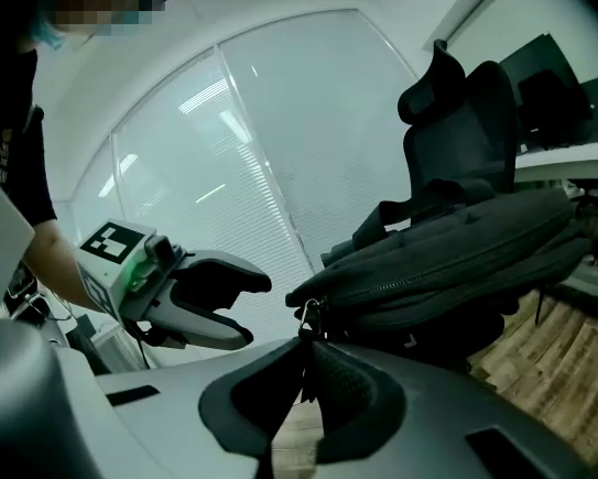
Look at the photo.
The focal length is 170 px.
(1) Let me know the depth of pixel x=299, y=148. (Unit: millimeters) A rough figure will do.
Solution: 910
(2) depth from camera for pixel x=156, y=187
(Unit: millimeters) A rough figure will do.
Solution: 995
(3) If I'm looking through this camera, how far away is pixel x=305, y=154 (millimeters)? A rough figure will do.
Solution: 911
(4) Camera distance of pixel x=280, y=106 (millimeters)? A rough figure will do.
Solution: 887
(5) Tell me if pixel x=381, y=161 is nearer to the camera than 700 mm. Answer yes or no.
Solution: No.
(6) Checking: how far is pixel x=420, y=132 from my camera right now (millimeters)? A rough figure will do.
Solution: 499
(7) Compute the depth of pixel x=225, y=155 in camera coordinates. (Unit: millimeters) A rough figure will do.
Solution: 940
